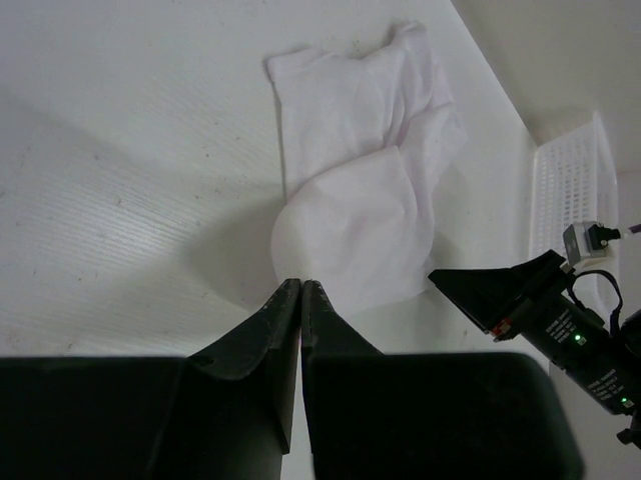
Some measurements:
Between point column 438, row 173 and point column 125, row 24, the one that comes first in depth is point column 125, row 24.
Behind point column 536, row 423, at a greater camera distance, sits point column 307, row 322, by 0.07 m.
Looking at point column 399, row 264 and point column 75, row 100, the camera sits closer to point column 75, row 100.
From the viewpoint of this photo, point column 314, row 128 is 0.32 m away.
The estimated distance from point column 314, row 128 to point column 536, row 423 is 0.31 m.
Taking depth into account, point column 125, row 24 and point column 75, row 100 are 0.06 m apart.
